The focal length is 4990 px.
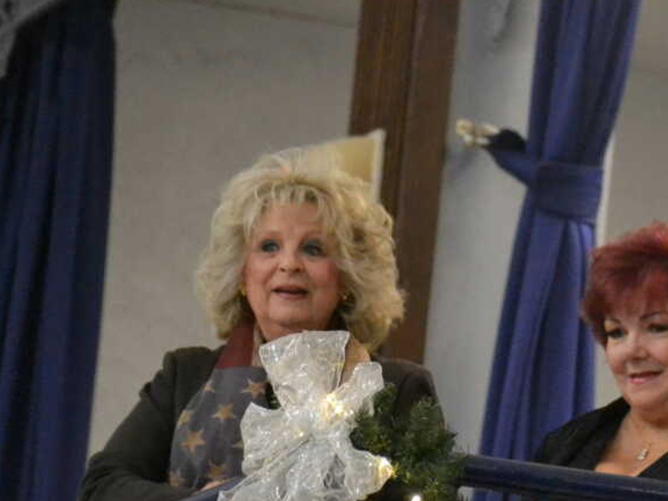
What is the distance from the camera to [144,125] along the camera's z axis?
1944cm

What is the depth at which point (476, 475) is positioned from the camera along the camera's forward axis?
672 centimetres

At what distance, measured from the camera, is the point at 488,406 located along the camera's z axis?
10.7 metres

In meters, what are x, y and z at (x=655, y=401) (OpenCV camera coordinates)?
(0.50, 0.24, 7.81)

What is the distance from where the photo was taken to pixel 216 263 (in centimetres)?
826

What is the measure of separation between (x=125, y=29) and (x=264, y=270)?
448 inches

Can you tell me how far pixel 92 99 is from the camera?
58.9 feet

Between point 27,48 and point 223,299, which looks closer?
point 223,299

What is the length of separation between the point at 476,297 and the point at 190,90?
823cm

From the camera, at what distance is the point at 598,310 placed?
8.03 meters

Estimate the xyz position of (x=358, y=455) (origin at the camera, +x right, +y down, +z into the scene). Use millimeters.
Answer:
(32, 271, 6592)

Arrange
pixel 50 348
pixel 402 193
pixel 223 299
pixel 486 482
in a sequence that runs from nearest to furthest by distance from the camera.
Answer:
1. pixel 486 482
2. pixel 223 299
3. pixel 402 193
4. pixel 50 348

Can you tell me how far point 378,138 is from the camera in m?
11.4

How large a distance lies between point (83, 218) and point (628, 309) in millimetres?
9980

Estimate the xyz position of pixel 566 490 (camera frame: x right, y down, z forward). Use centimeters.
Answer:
(31, 32, 668)

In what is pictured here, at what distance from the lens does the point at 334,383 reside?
6.83 meters

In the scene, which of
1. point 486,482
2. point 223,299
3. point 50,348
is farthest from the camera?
point 50,348

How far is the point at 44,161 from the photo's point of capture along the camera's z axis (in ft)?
58.4

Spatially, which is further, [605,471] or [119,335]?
[119,335]

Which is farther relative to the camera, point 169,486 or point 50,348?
point 50,348

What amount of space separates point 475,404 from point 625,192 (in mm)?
8853

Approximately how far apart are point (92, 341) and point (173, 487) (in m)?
10.1

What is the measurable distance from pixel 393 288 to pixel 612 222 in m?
11.7
